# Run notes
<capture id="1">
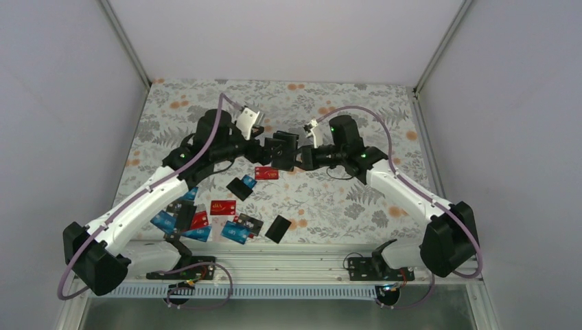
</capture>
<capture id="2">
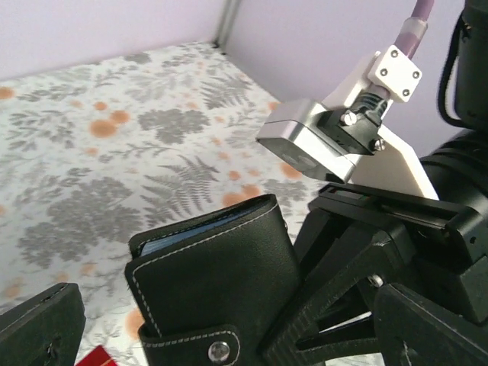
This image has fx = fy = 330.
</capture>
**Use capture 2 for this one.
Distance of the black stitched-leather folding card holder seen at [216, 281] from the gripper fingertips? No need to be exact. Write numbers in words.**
Fifty-five millimetres.

